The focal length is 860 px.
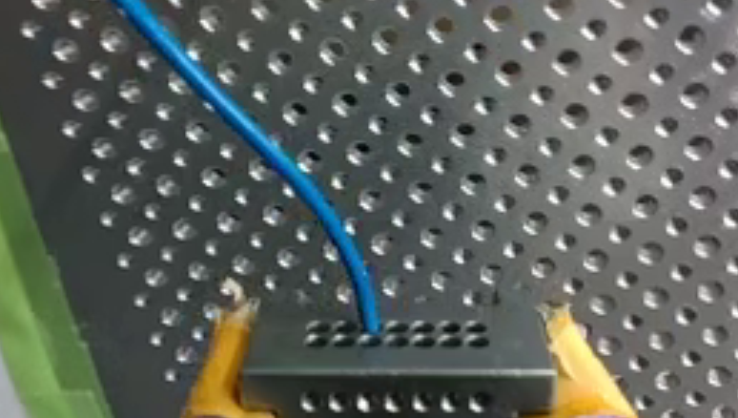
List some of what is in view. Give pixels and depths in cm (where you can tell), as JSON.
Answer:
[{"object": "blue cable", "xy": [198, 81]}, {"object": "black connector", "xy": [399, 385], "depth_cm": 11.3}]

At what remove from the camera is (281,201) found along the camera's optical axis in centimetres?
34.0

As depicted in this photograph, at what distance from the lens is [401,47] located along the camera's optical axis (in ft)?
1.004

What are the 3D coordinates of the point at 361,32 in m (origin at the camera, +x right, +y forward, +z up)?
(-0.003, 0.306, 0.062)

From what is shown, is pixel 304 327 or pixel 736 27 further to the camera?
pixel 736 27

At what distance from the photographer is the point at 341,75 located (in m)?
0.314

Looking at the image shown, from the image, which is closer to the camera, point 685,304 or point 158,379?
point 685,304

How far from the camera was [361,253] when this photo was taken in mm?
345

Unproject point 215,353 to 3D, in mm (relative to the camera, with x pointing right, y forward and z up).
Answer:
(-22, 125, -21)

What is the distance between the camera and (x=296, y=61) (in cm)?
31.4

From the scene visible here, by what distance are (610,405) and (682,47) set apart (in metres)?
0.209

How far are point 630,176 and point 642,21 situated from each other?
0.056 meters

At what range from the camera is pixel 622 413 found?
0.371 feet

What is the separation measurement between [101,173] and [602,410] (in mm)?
275

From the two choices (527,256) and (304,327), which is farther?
(527,256)

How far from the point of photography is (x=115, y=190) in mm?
352

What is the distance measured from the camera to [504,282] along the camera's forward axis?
0.341 meters
